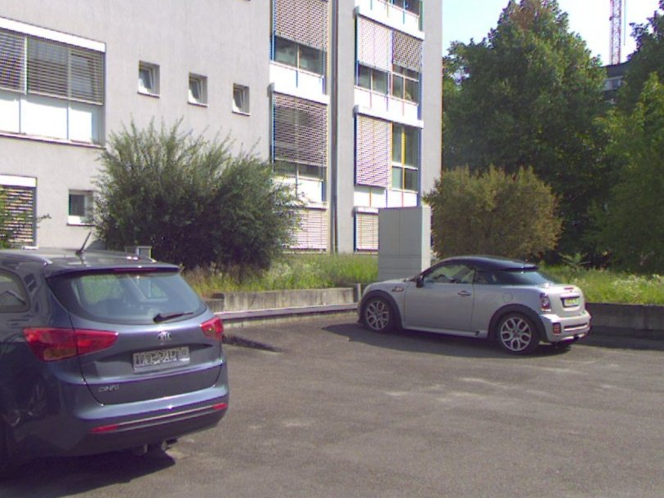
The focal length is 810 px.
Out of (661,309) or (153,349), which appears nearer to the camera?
(153,349)

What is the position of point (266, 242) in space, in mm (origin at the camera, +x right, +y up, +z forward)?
(-1192, 116, 14483)

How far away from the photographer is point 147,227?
13.4m

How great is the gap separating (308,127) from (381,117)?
3.13 meters

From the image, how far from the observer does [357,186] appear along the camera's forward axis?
2648 cm

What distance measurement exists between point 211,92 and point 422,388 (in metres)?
13.5

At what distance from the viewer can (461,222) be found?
24.5 metres

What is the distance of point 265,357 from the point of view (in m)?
10.9

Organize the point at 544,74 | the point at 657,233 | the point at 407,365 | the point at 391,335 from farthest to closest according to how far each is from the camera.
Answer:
the point at 544,74 > the point at 657,233 > the point at 391,335 > the point at 407,365

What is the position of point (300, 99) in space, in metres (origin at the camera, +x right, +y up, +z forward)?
(-0.97, 4.23, 23.99)

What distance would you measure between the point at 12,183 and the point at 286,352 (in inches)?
308

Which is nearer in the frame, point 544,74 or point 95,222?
point 95,222

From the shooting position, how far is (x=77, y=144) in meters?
17.1

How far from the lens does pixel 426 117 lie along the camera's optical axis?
99.1 feet

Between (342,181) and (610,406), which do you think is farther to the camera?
(342,181)

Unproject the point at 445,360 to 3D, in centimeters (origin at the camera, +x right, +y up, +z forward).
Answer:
(147, -144, 1115)

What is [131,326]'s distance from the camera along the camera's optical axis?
5.00 metres

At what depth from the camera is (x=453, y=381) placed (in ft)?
31.4

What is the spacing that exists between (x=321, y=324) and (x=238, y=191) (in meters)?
2.67

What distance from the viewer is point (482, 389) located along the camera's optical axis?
29.9 feet

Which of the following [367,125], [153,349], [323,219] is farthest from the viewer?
[367,125]

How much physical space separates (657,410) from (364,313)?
653 centimetres

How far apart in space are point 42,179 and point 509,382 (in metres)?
10.9
